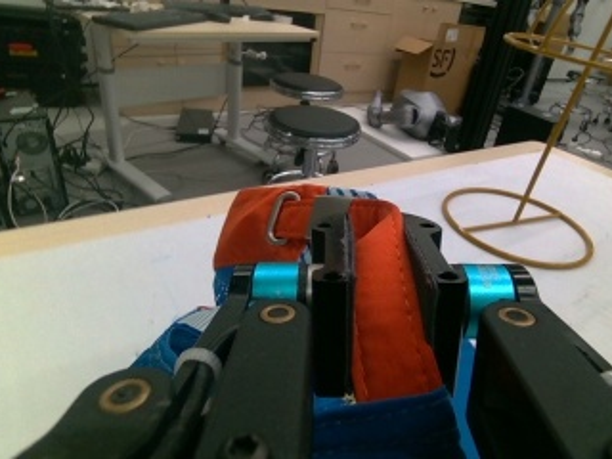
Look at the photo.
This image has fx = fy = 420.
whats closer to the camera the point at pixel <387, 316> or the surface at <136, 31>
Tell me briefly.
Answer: It looks like the point at pixel <387, 316> is nearer.
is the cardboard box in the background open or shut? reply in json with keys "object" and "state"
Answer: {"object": "cardboard box", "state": "open"}
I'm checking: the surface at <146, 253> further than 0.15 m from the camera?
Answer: Yes.
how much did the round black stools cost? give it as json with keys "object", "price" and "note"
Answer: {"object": "round black stools", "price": null, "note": "can't tell the price from a photo"}
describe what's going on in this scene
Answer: a black gripper with shiny blue parts is holding some orange and blue fabric over a white tabletop, with a gold wire stand off to the right. behind it is a cluttered lab-like room with stools, a desk, cabinets, a cardboard box and lots of cables.
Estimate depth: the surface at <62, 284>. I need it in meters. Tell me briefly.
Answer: It's 0.30 m away.
